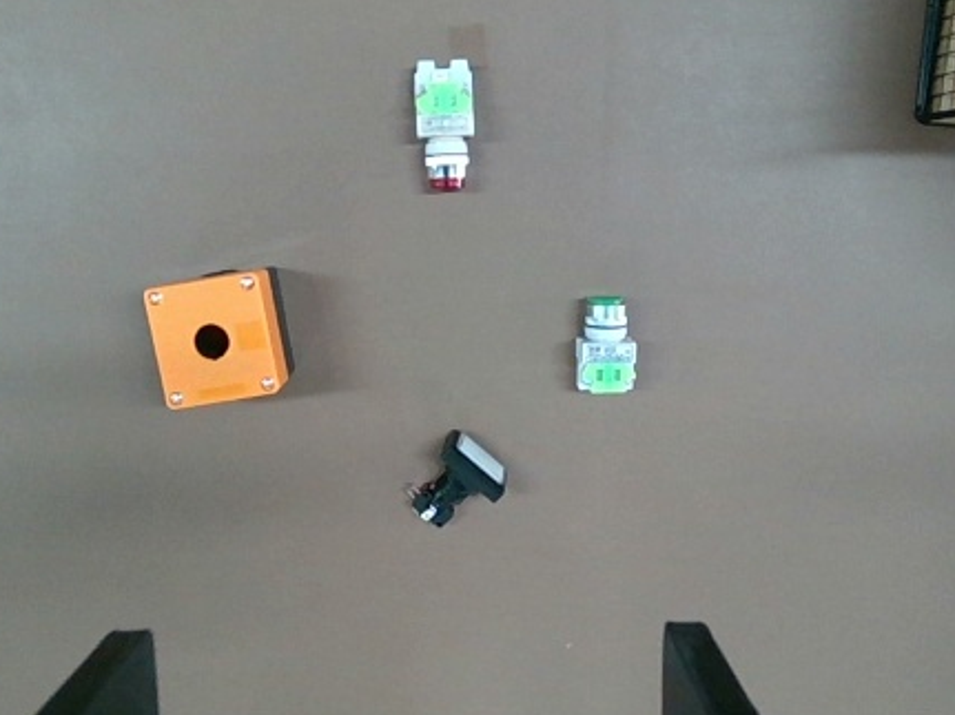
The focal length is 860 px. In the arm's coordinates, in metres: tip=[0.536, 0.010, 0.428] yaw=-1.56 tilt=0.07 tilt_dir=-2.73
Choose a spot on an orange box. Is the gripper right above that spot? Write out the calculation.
Orange box: pixel (213, 324)
Spot straight below the gripper: (439, 318)
Offset right in the image ≈ -0.139 m
Offset up in the image ≈ 0.009 m
Image right, in the arm's axes = (cos(yaw), sin(yaw)) = (cos(-1.56), sin(-1.56)) = (0.011, -1.000)
Image up, in the arm's axes = (-sin(yaw), cos(yaw)) = (1.000, 0.011)
Move = offset right * image right + offset up * image up = -0.139 * (0.011, -1.000) + 0.009 * (1.000, 0.011) = (0.007, 0.139) m
Goal = tip + move = (0.536, 0.010) + (0.007, 0.139) = (0.543, 0.149) m
Length of the move = sqrt(0.007^2 + 0.139^2) = 0.139 m
Lined up (within 0.02 m)? 0.139 >= 0.02, so no
